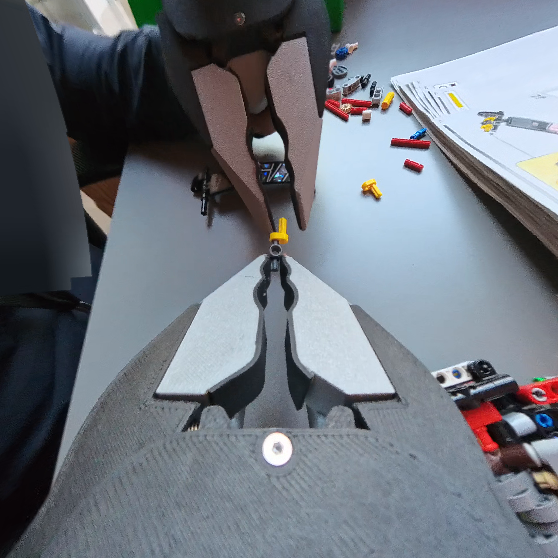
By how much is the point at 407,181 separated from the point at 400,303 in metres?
0.107

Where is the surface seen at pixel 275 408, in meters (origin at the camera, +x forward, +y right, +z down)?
(0.146, -0.002, 0.078)

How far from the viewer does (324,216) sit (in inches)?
7.97

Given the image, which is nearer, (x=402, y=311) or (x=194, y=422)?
(x=194, y=422)

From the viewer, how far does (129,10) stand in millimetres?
3248

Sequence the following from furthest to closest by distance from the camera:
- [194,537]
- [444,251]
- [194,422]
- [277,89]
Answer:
[444,251] > [277,89] > [194,422] > [194,537]

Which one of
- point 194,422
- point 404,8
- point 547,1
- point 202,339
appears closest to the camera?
point 194,422

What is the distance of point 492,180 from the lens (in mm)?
168

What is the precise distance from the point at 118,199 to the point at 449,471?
330mm

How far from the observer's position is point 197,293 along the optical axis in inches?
7.66

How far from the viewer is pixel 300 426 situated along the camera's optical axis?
0.459 ft

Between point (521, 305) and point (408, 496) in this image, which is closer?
point (408, 496)

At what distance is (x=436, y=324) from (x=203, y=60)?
20.3 centimetres

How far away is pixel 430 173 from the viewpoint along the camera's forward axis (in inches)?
7.86

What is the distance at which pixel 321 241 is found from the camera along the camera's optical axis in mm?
192

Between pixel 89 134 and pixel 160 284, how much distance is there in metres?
0.243

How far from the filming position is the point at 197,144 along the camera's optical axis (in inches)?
11.15

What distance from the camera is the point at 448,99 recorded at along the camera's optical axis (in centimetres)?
22.1

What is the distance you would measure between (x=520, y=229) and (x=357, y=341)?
168 millimetres

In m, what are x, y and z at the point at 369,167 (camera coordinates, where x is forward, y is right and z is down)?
(0.216, 0.079, -0.098)

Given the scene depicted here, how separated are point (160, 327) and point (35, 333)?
10.8 cm

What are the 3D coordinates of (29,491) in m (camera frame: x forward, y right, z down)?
(0.196, -0.204, 0.174)

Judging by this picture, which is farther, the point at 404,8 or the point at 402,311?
the point at 404,8
